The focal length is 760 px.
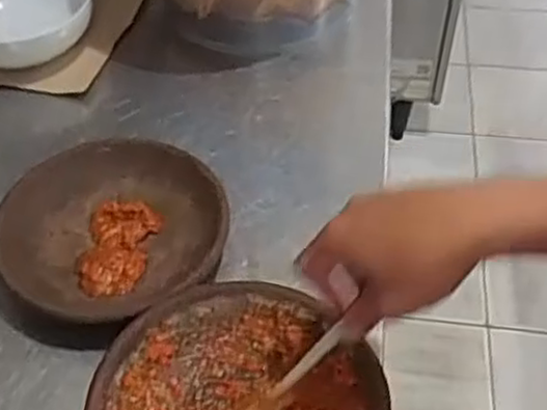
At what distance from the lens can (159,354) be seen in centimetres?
55.8

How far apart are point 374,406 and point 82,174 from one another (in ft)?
1.127

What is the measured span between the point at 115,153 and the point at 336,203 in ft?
0.694

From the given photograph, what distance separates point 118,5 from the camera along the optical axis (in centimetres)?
92.8

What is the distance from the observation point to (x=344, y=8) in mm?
853

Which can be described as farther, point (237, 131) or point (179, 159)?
point (237, 131)

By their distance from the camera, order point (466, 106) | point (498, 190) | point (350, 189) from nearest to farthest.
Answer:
point (498, 190)
point (350, 189)
point (466, 106)

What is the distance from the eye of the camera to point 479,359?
1.515m

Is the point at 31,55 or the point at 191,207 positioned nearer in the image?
the point at 191,207

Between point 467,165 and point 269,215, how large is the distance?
127.8 cm

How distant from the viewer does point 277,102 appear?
31.29 inches

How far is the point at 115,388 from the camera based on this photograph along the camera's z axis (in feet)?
1.747

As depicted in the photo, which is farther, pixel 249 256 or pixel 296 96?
pixel 296 96

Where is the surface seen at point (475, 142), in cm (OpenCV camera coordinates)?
(53.0, -16.3, 201.3)

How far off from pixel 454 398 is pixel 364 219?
113.2cm

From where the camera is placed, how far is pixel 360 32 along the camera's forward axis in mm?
853

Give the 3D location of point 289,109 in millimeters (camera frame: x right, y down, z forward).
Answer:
(16, -99, 789)

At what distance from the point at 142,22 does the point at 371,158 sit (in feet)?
1.104

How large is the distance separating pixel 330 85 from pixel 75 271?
0.349 m

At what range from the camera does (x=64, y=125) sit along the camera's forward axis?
78.6 centimetres

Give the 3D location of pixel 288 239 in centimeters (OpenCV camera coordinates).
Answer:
(1.3, 3.1, 68.2)

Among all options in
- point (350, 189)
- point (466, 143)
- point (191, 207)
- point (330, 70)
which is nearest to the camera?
point (191, 207)

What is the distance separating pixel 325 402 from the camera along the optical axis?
1.762 ft
